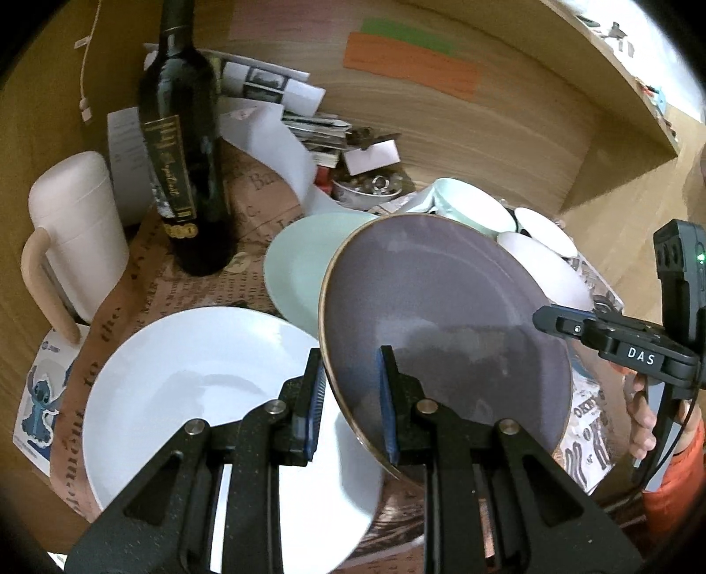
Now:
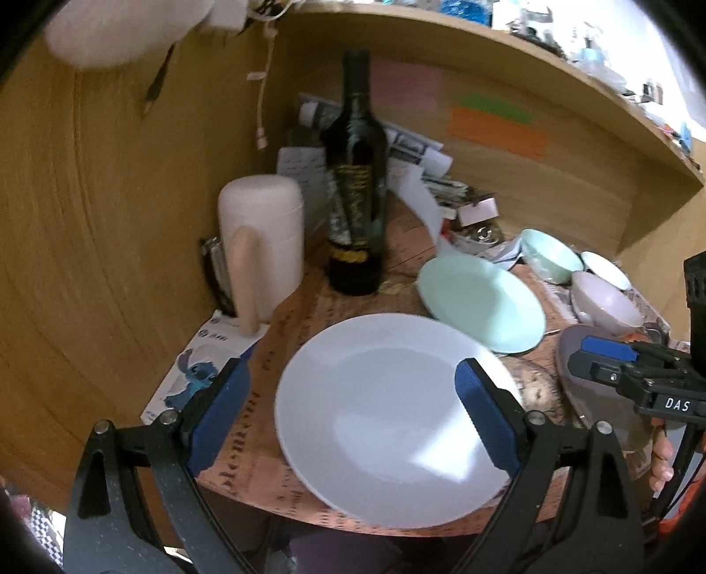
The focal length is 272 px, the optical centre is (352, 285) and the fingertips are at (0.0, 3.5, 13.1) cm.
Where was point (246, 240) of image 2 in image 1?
[33, 247]
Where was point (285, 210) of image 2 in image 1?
[76, 198]
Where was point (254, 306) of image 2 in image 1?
[69, 314]
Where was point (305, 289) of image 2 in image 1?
[138, 277]
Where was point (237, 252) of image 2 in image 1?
[24, 263]
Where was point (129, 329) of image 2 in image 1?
out of view
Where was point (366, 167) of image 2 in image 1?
[171, 118]
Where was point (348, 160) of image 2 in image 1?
[160, 112]
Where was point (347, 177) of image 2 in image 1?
[153, 135]
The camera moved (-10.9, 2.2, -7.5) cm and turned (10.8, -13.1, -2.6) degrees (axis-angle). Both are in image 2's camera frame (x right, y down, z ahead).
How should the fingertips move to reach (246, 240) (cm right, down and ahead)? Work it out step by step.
Match in image 1: (33, 247)
Lens distortion: too large to triangulate
Depth ≈ 20.7 cm
Right of the camera ≈ -8.6 cm
Down from the camera ≈ -3.7 cm
Offset = (right, down, depth) - fingertips = (-8.6, -3.7, 20.7) - (0.0, 3.5, 13.1) = (-8.6, -7.2, 7.6) cm
Between the fingers? no
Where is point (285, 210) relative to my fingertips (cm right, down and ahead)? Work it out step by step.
Match in image 1: (76, 198)
Lens distortion: too large to triangulate
Depth ≈ 23.9 cm
Right of the camera ≈ -6.2 cm
Down from the camera ≈ -6.9 cm
Offset = (right, down, depth) - fingertips = (-6.2, -6.9, 23.9) - (0.0, 3.5, 13.1) = (-6.2, -10.4, 10.8) cm
Between the fingers? no
